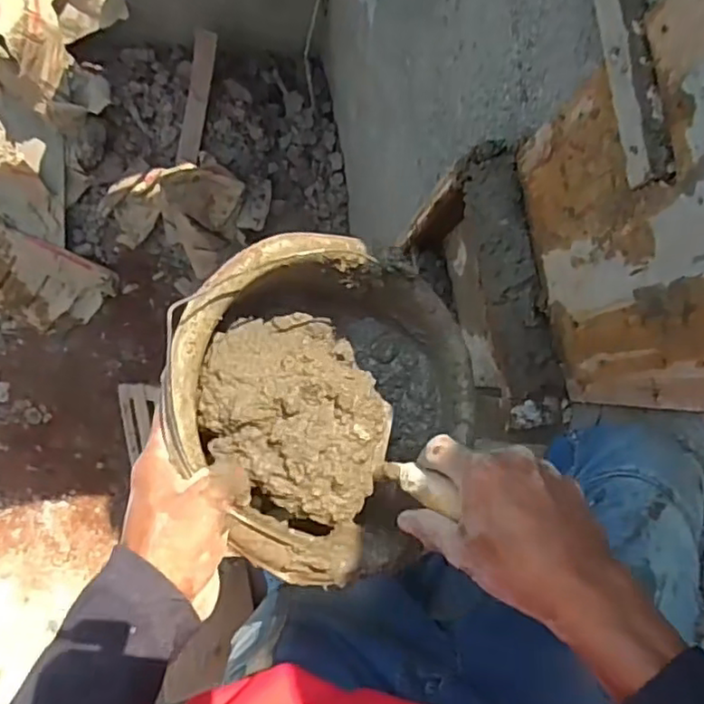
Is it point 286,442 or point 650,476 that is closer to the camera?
point 286,442

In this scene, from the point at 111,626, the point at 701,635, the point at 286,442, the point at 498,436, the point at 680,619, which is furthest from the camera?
the point at 498,436

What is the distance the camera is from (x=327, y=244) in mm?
449

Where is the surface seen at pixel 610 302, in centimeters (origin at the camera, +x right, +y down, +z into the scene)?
(25.5, -4.9, 62.8)

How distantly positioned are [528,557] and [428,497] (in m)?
0.084

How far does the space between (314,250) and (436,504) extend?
0.623ft

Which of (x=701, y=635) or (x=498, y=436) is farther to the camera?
(x=498, y=436)

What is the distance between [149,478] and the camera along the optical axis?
36.4 centimetres

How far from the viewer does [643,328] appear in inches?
22.80

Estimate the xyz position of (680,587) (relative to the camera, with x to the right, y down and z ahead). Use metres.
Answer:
(0.251, 0.180, 0.486)

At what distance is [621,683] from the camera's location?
12.07 inches

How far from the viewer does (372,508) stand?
501 mm

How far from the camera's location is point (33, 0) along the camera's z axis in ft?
7.651

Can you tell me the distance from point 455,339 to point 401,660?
0.284 metres

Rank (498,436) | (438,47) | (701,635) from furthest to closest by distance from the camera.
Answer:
1. (438,47)
2. (498,436)
3. (701,635)

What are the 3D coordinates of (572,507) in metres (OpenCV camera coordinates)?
(0.129, 0.091, 0.372)

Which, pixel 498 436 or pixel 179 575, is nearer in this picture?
pixel 179 575

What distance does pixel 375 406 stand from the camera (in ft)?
1.473

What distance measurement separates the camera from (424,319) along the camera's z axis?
1.709 feet

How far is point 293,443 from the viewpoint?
1.374ft

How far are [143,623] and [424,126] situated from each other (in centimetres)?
121.0

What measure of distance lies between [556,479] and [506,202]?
1.638 ft

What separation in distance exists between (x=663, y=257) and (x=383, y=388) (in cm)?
25.7
